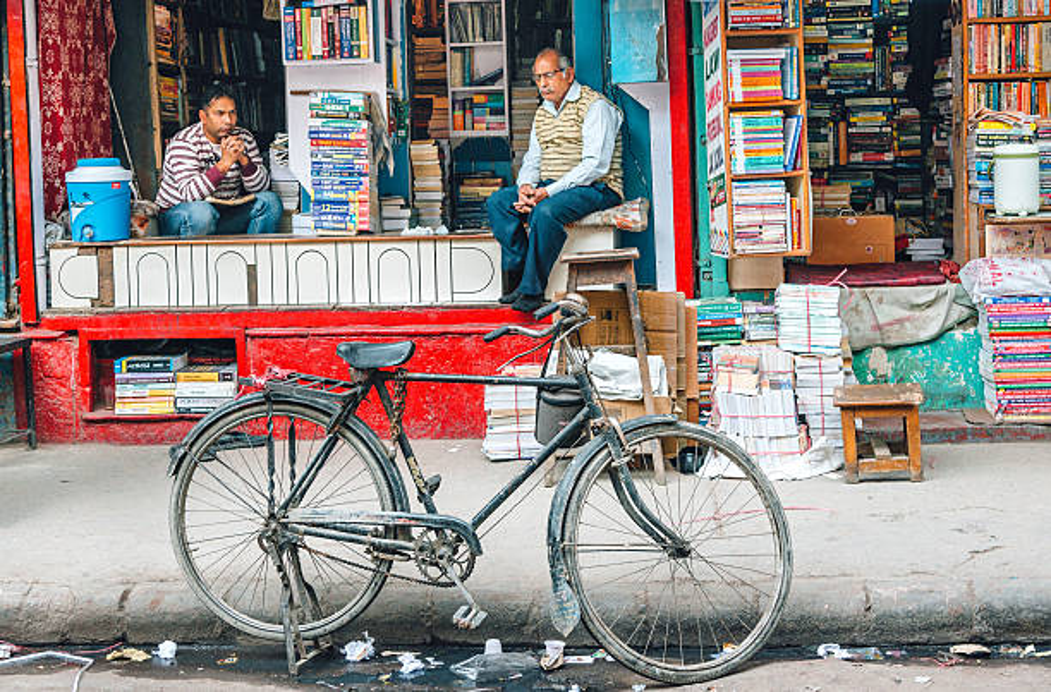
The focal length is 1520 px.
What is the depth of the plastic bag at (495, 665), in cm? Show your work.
Edge pixels: (450, 669), (539, 664)
True size: about 30.5 cm
Apparent size = sqrt((539 - 450)^2 + (669 - 664)^2) = 89 px
Depth = focal length * true size / apparent size = 1520 * 30.5 / 89 = 520.9 cm
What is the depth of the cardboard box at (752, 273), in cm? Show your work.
Edge pixels: (727, 274), (784, 272)
True size: about 32.0 cm
Apparent size = sqrt((784 - 727)^2 + (274 - 272)^2) = 57 px
Depth = focal length * true size / apparent size = 1520 * 32.0 / 57 = 853.3 cm
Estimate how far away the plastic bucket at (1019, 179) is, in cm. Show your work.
Edge pixels: (1015, 143), (1017, 216)
True size: about 39.7 cm
Apparent size = sqrt((1017 - 1015)^2 + (216 - 143)^2) = 73 px
Depth = focal length * true size / apparent size = 1520 * 39.7 / 73 = 826.6 cm
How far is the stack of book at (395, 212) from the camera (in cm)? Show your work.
Edge pixels: (395, 196), (395, 232)
True size: about 22.1 cm
Apparent size = 232 - 196 = 36 px
Depth = focal length * true size / apparent size = 1520 * 22.1 / 36 = 933.1 cm
